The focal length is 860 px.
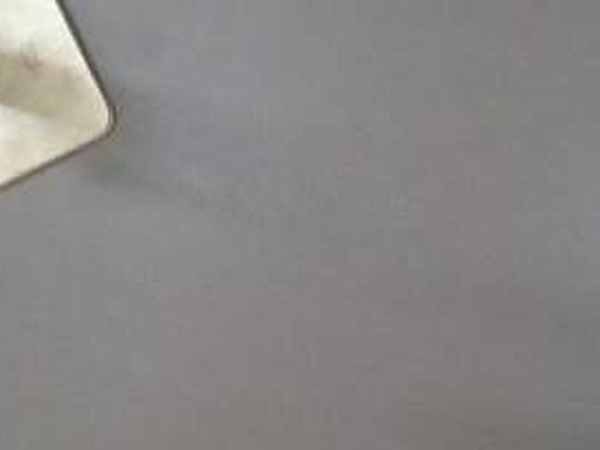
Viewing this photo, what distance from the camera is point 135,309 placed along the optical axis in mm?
564

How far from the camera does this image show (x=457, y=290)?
0.55 m

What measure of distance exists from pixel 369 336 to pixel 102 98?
22.8 cm

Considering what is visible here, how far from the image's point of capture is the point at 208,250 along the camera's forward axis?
56.0 cm

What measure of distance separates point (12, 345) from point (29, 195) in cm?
10.0

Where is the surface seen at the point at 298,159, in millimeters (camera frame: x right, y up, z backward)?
(0, 41, -554)

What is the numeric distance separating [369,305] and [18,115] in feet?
0.83

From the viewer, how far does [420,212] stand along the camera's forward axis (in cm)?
54.8

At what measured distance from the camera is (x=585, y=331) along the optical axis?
21.29 inches

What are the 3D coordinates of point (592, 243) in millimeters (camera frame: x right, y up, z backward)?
(187, -12, -540)

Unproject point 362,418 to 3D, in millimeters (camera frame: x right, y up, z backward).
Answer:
(41, -127, -553)

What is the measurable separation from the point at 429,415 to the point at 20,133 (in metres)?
0.32

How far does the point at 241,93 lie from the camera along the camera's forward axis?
55.6 centimetres

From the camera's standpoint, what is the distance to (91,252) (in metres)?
0.57

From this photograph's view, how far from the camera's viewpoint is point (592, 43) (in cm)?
53.8

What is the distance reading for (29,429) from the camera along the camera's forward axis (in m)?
0.57

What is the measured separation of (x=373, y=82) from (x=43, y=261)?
0.24 metres

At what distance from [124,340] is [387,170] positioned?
0.670ft
